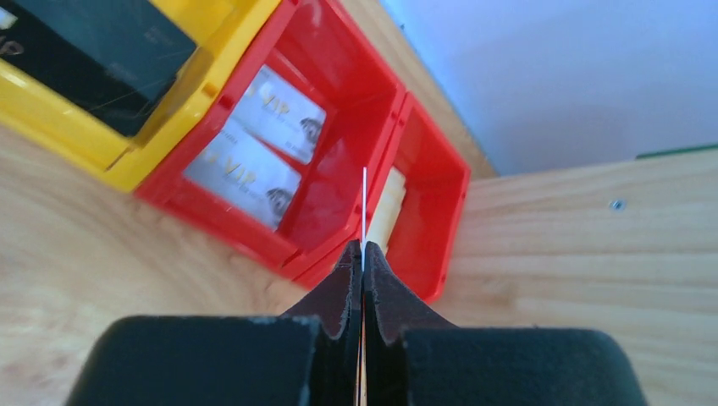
distance camera the point at (493, 63) -> 46.8 cm
The point at (546, 154): less than 100 cm from camera? -> Yes
How much farther into the scene does the point at (500, 255) lie than the point at (130, 120)? -> 10.8 cm
What's the camera's distance to the point at (695, 332)? -> 22.7 cm
What's the length of the vector from the point at (92, 202) to the point at (500, 255)? -> 31.1 cm
Which is farther out, the point at (362, 20) or the point at (92, 202)? -> The point at (362, 20)
What distance is there between the point at (130, 120) and the point at (695, 332)? -> 37.6 cm
